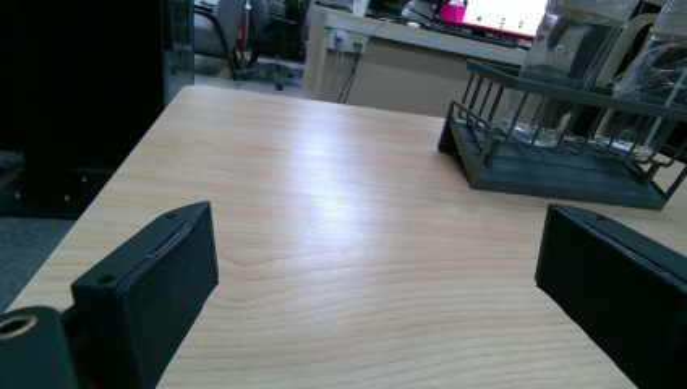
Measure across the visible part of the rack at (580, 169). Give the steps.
Real span ≈ 10.3 cm
Edges: (555, 197), (575, 92)
Apparent span = √((575 − 555)² + (197 − 92)²) = 107 px
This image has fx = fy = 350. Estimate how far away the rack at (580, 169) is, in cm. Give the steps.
Distance = focal length × real span / apparent span = 350 × 10.3 / 107 = 33.7 cm
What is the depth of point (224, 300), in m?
0.166
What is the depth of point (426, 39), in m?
1.538
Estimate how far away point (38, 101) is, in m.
1.040
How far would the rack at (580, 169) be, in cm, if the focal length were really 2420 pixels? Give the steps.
Distance = focal length × real span / apparent span = 2420 × 10.3 / 107 = 233.0 cm
